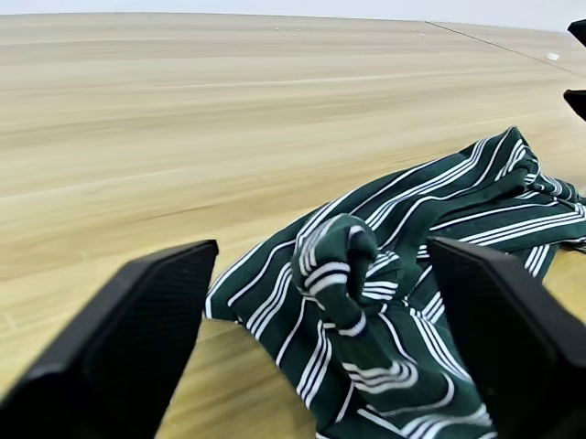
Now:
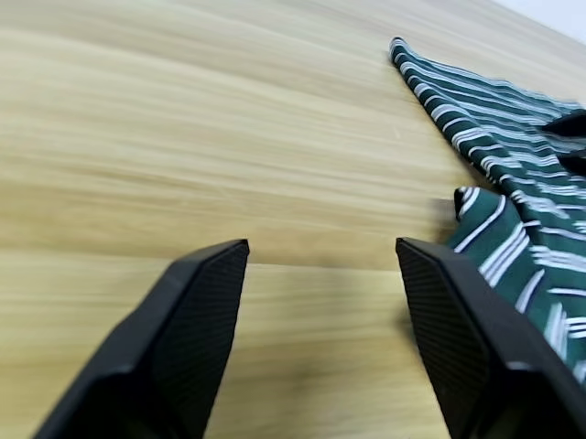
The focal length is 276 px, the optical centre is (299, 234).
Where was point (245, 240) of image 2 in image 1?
on the gripper
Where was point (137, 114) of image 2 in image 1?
out of view
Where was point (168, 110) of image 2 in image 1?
out of view
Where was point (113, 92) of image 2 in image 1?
out of view
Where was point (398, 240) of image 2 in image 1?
moved
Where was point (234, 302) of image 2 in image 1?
on the gripper
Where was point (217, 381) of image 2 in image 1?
on the gripper
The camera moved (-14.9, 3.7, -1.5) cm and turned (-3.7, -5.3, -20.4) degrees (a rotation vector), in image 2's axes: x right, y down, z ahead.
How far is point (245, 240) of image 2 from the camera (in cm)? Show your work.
Same point in image 1: it moves with the camera, so can't triangulate
Depth ~ 9.9 cm
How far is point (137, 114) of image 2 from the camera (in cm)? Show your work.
Same point in image 1: out of view, so can't triangulate
Depth ~ 15.9 cm
